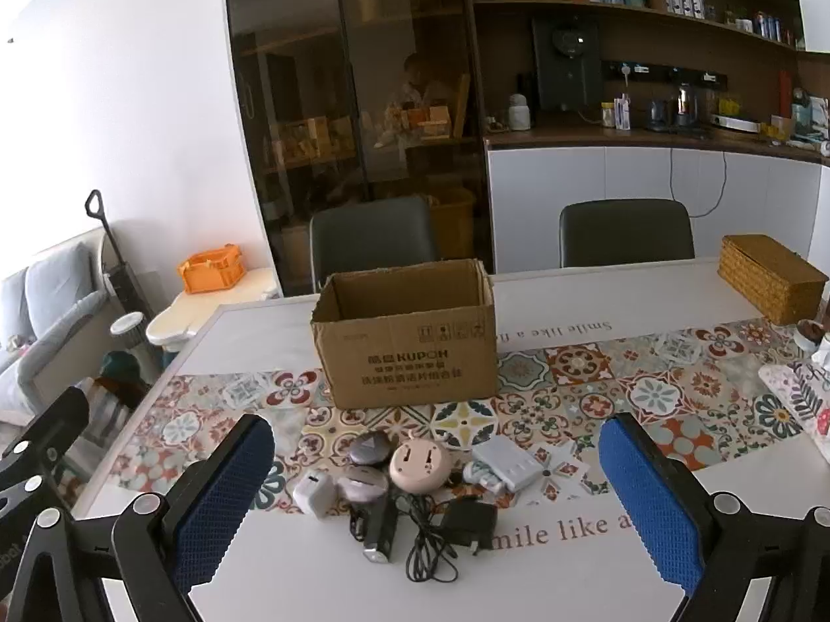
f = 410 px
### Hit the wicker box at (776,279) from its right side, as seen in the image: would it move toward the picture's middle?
yes

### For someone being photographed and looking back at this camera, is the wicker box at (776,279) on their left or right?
left

